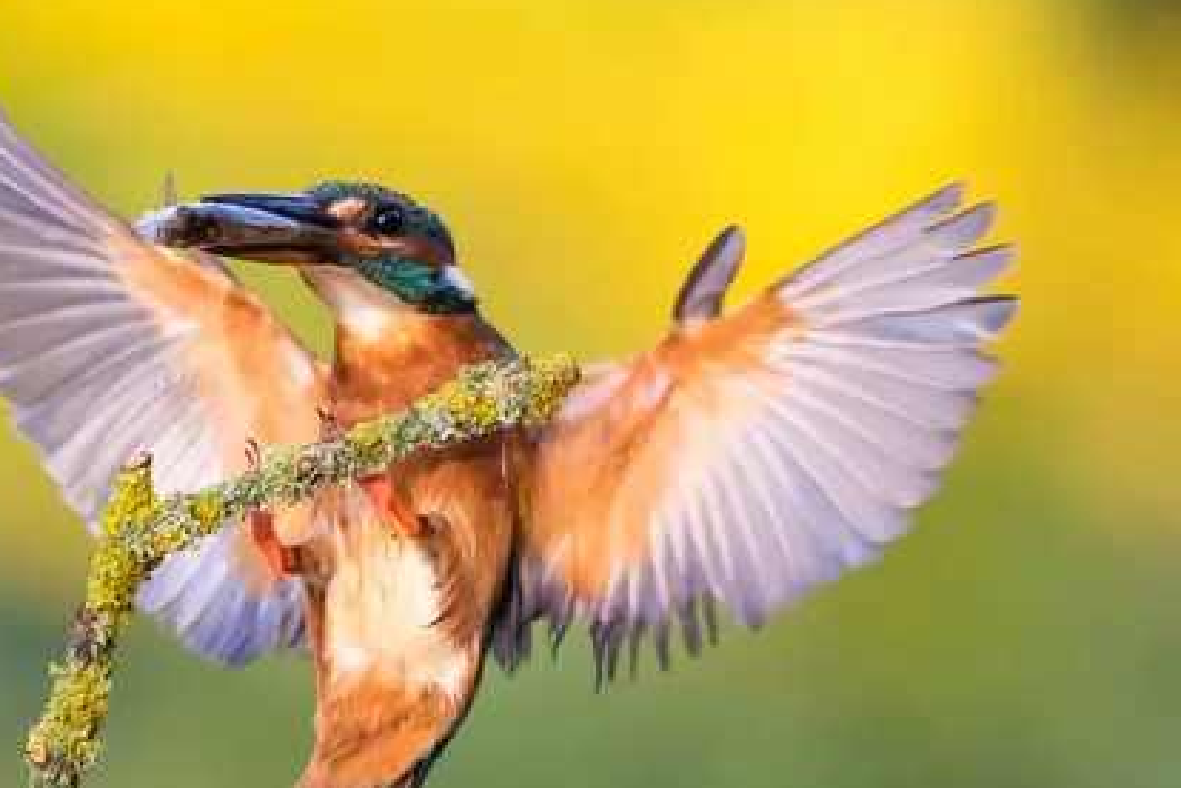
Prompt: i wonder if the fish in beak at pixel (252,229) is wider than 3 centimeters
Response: no

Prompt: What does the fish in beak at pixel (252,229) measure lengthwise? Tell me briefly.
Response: around 4.4 centimeters

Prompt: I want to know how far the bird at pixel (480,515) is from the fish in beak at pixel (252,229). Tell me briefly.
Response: About 8.8 centimeters, straight-line.

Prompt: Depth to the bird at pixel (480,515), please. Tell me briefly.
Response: Depth: 63.5 centimeters.

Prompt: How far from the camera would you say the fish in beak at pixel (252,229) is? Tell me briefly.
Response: 59.2 centimeters from the camera.

